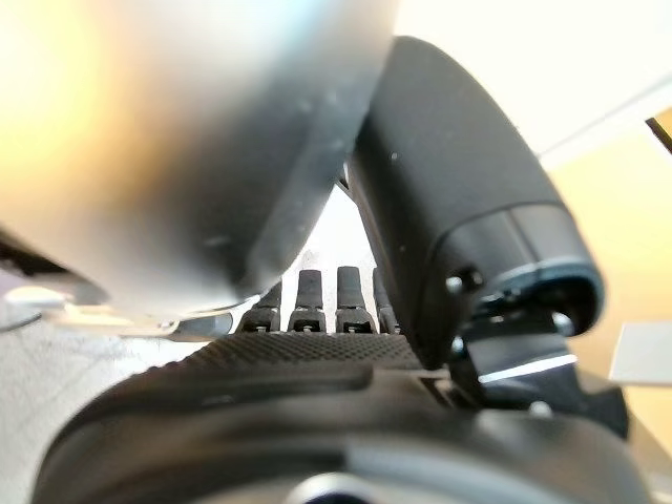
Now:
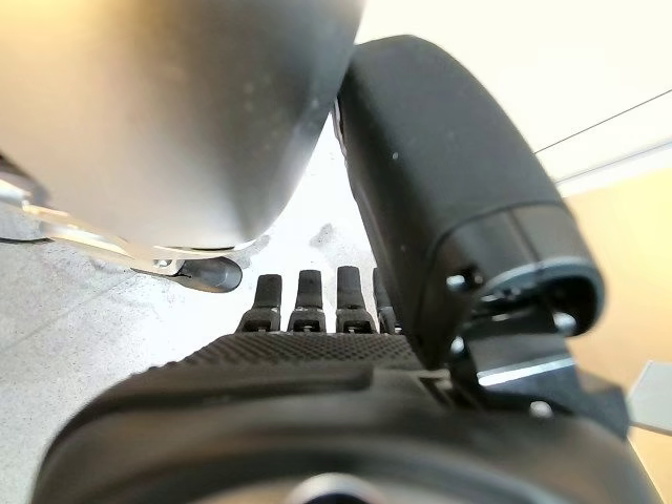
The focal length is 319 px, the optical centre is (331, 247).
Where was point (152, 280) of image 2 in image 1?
[142, 343]
